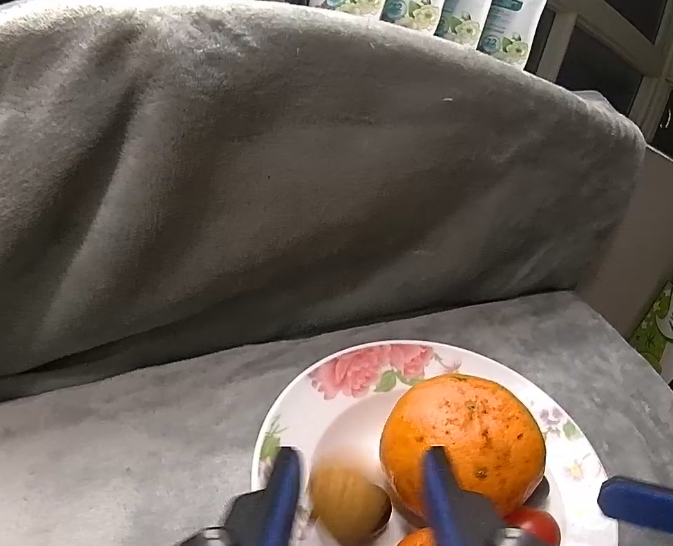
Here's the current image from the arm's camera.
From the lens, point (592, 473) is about 17 cm away.
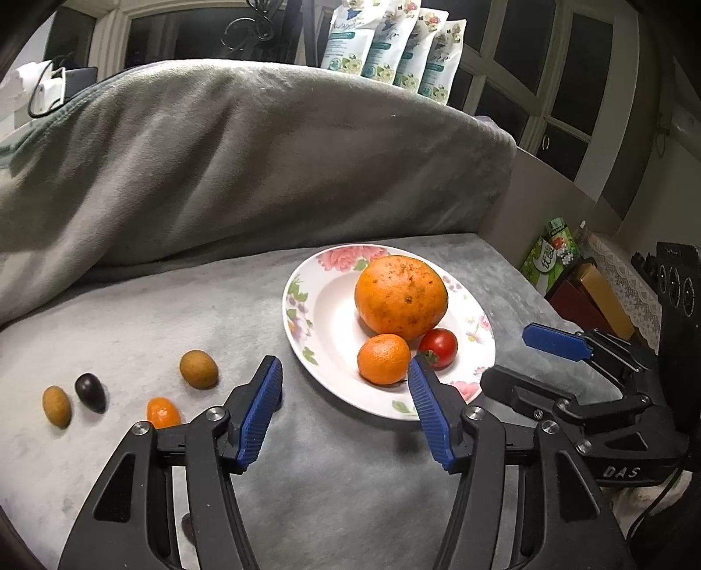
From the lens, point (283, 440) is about 15 cm away.
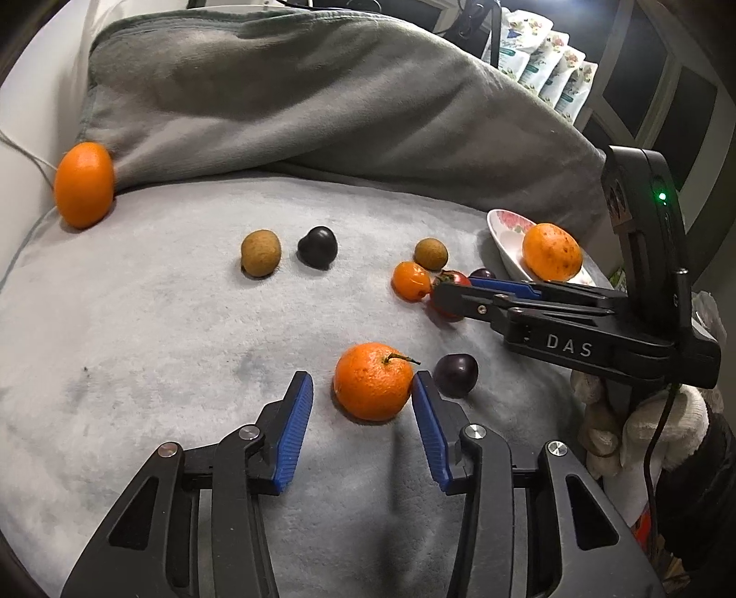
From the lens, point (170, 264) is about 15 cm away.
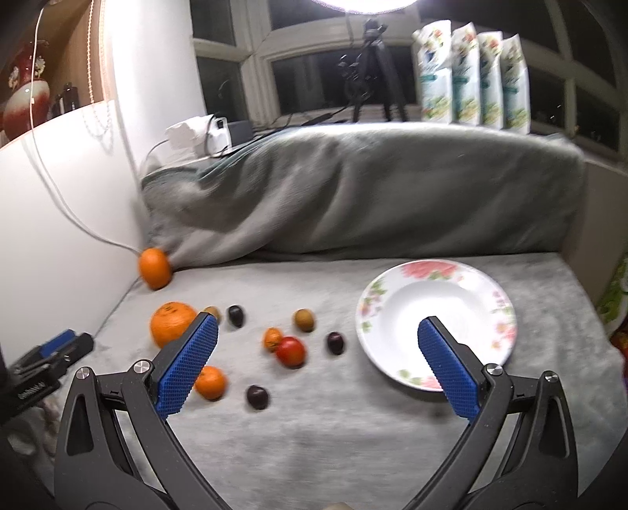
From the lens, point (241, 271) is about 39 cm away.
